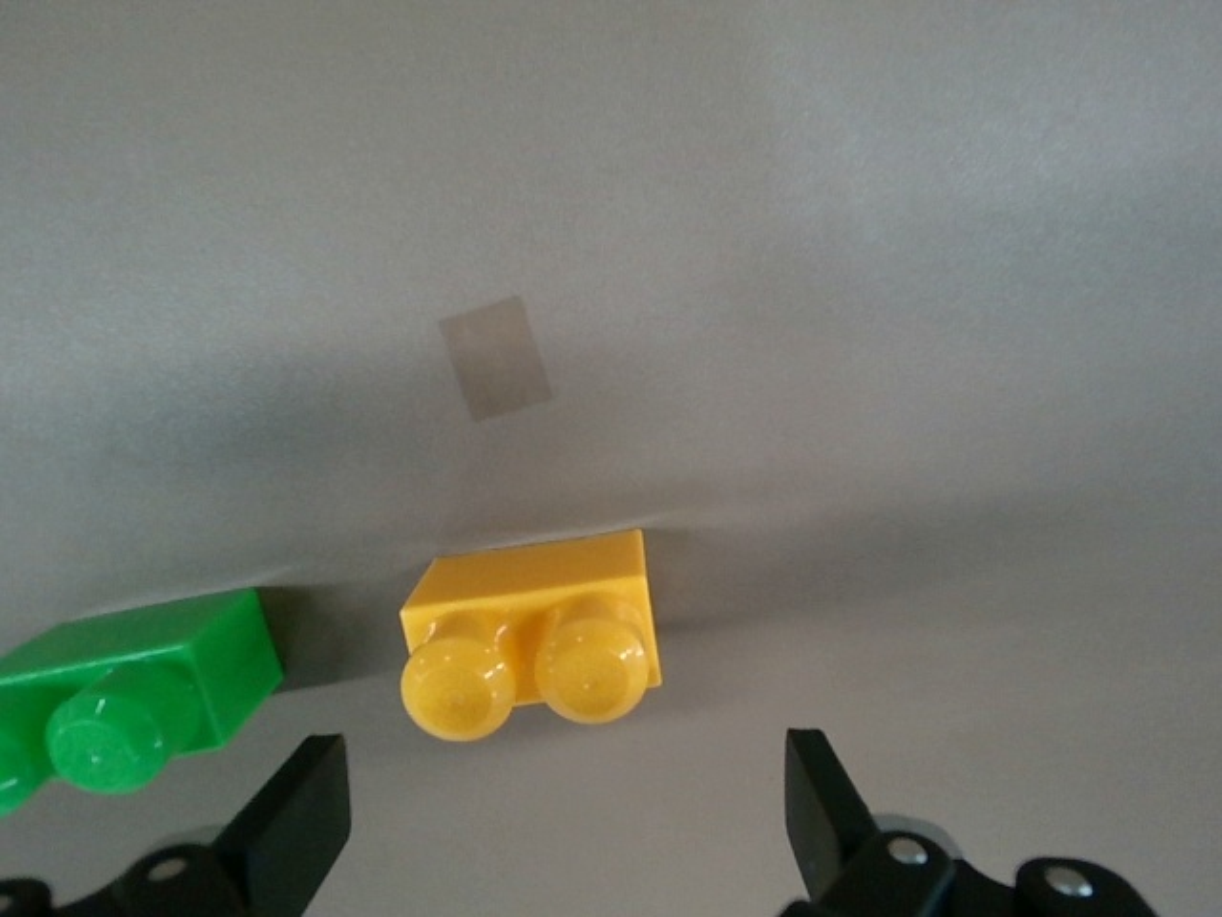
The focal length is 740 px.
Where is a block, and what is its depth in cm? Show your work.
Pixel: (510, 629)
Edges: (411, 654), (652, 621)
Span in the image = √((652 - 411)² + (654 - 621)²) = 243 px
Physical span ≈ 5.7 cm
Depth = focal length · physical span / span in the image = 740 · 5.7 / 243 = 17.4 cm
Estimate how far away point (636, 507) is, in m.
0.21
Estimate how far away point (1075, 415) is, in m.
0.21
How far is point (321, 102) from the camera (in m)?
0.19
